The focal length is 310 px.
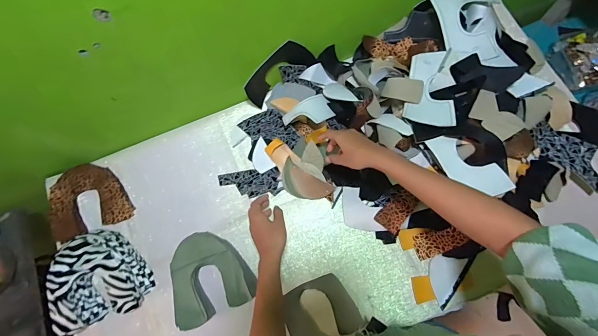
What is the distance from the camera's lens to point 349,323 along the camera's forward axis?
0.610 m

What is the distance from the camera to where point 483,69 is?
0.618 meters

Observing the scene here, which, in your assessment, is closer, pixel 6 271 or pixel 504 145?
pixel 504 145

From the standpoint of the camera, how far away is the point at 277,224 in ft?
1.835

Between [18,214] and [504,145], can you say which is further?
[18,214]

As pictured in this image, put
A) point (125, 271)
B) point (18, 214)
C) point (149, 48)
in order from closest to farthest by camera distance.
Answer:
point (149, 48), point (125, 271), point (18, 214)

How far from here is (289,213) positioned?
2.235ft

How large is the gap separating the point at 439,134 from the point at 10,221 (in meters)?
0.953

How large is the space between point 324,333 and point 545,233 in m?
0.428

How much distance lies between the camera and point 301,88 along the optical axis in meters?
0.739

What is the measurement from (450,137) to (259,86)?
1.335 ft

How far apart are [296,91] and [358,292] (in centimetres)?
46.8

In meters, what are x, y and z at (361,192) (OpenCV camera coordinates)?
(0.135, 0.052, 0.675)

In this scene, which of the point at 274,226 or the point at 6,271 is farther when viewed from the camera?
the point at 6,271

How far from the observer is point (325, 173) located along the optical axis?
70.2cm

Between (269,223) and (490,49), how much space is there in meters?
0.579

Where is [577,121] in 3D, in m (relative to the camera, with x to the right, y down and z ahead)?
(0.619, -0.102, 0.690)

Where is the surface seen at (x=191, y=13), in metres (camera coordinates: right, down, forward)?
(-0.200, -0.286, 0.577)

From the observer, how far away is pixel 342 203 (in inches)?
26.80

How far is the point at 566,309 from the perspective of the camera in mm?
276

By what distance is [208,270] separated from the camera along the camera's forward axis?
67.7 centimetres

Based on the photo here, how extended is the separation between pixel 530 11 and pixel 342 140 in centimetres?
87.3

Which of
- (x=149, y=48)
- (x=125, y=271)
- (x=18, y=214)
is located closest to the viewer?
(x=149, y=48)
